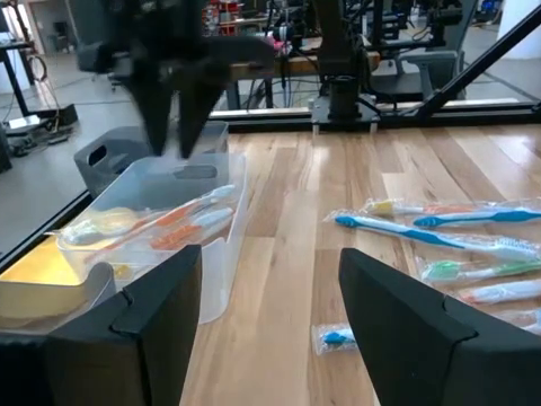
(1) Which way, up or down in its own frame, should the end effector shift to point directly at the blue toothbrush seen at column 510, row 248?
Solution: down
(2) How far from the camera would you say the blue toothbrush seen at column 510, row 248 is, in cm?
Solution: 32.6 centimetres
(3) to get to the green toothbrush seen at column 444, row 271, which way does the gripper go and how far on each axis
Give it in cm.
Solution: right 16.8 centimetres, down 10.6 centimetres, forward 18.4 centimetres
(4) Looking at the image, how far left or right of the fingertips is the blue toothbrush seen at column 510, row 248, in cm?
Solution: right 23.2 centimetres
